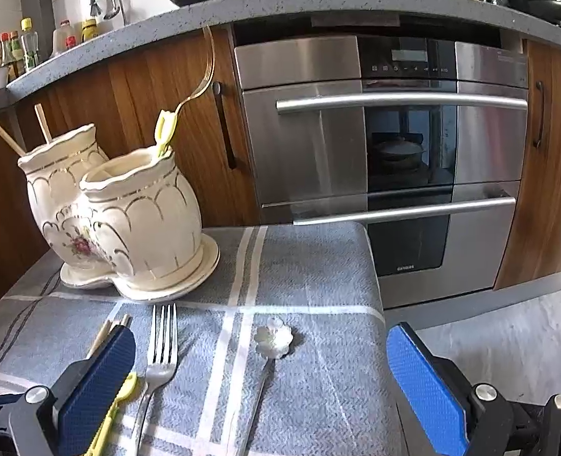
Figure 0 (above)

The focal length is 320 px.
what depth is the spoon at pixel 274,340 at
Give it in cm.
19.9 cm

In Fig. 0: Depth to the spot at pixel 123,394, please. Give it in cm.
16.8 cm

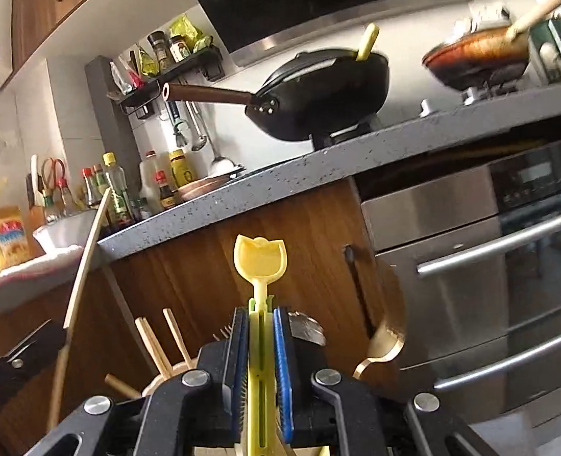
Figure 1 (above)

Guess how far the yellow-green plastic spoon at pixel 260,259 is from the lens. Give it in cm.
14.6 cm

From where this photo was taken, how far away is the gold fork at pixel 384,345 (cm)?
16.7 cm

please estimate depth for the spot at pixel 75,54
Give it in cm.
87.7 cm

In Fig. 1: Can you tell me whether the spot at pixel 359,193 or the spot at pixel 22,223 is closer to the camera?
the spot at pixel 359,193

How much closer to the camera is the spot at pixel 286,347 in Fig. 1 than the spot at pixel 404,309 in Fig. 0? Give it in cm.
64.1 cm

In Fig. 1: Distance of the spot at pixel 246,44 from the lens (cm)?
87.7 cm

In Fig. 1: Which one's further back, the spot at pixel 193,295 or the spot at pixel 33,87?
the spot at pixel 33,87

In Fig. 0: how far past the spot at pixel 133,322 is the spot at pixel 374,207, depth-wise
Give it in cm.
35.8 cm

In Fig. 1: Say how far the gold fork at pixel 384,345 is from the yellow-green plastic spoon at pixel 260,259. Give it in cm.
9.1 cm

